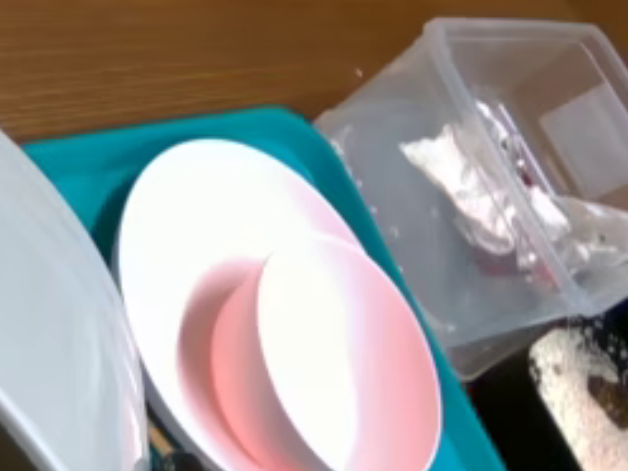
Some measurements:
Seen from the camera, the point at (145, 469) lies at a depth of 0.083 meters.
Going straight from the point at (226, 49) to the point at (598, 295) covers 0.261 meters.
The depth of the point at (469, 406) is 0.539 meters.
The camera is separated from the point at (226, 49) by 0.519 meters.
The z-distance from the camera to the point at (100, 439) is 0.072 meters.
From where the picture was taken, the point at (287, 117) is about 0.497 meters away.
